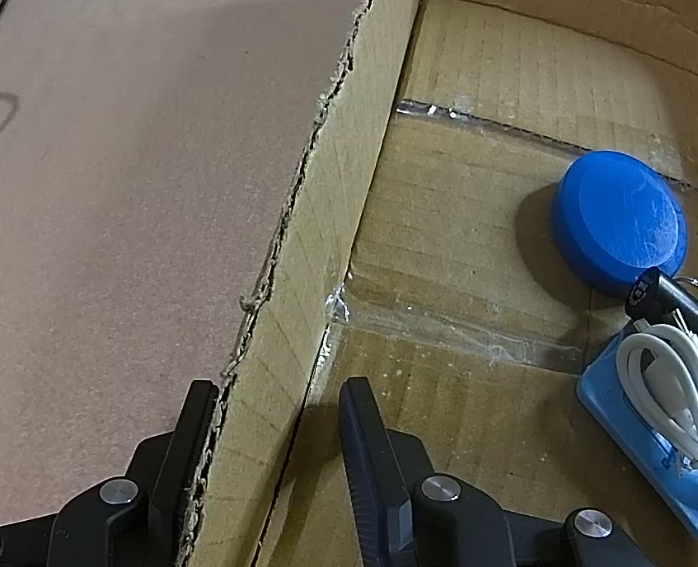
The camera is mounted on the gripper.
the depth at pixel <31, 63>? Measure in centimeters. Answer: 19.7 cm or so.
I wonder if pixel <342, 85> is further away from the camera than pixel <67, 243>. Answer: no
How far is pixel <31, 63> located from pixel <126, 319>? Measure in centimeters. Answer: Just about 15.7 cm.
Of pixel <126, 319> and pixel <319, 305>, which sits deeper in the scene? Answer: Pixel <126, 319>, I'd say.
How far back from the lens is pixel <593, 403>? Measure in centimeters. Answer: It's 12.5 cm away.
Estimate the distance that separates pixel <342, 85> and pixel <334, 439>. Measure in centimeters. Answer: It comes to 8.8 cm.
